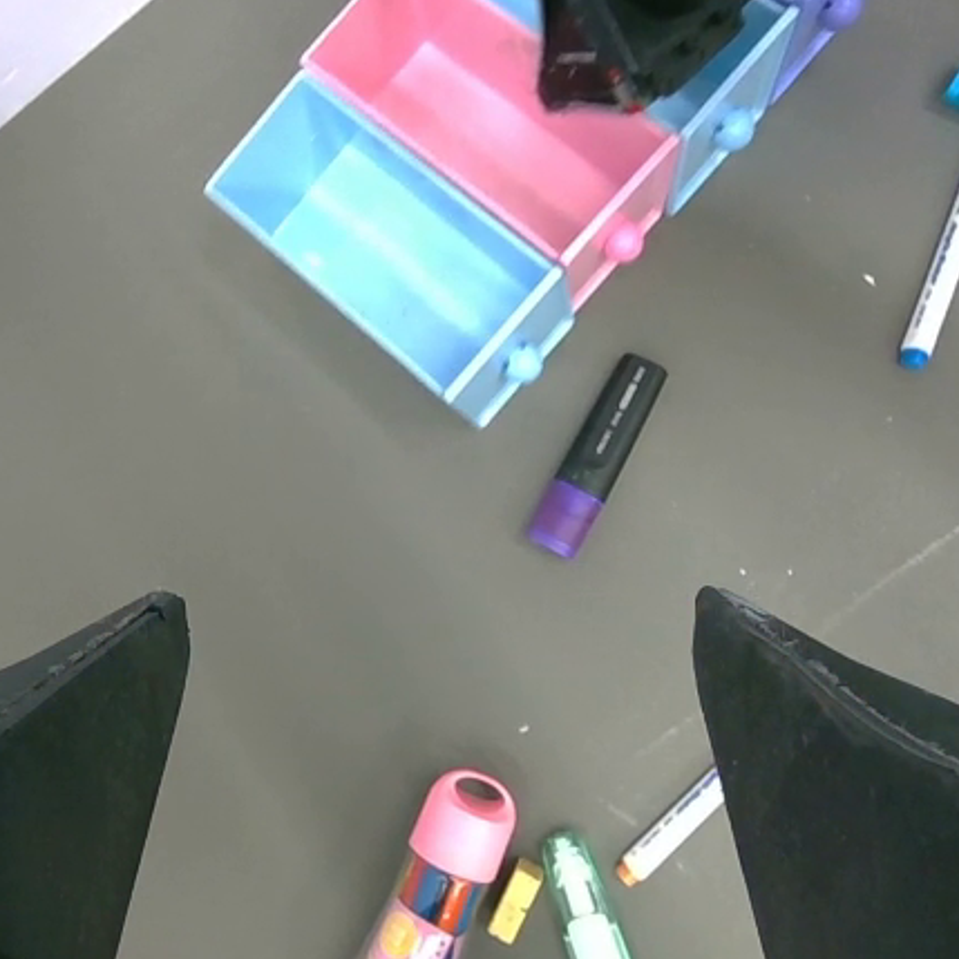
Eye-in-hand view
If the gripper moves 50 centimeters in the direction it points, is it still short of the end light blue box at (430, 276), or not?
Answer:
nope
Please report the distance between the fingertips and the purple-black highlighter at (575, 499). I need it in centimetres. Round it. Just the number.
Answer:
28
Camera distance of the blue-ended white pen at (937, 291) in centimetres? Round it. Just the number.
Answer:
41
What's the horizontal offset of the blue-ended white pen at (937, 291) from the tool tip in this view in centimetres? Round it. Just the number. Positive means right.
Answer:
24
